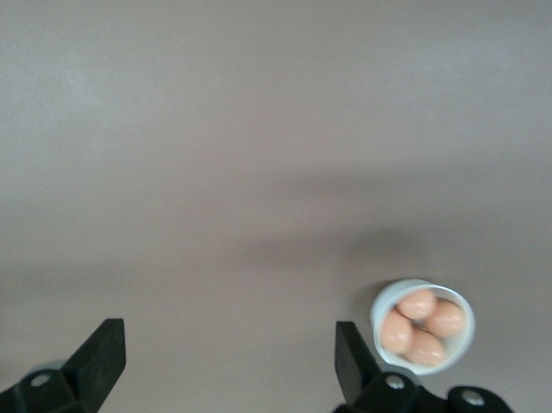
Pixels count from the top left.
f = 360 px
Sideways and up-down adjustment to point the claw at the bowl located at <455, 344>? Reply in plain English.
Shift it 10.2 inches right and 6.0 inches down.

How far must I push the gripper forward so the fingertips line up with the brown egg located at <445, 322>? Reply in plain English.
Something like 9.7 inches.

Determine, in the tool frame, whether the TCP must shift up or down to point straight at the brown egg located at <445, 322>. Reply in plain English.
It's down in the gripper's frame.

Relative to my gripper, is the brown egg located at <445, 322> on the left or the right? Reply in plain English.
Right, I think.

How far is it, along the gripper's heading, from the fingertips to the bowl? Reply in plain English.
10.2 inches ahead.

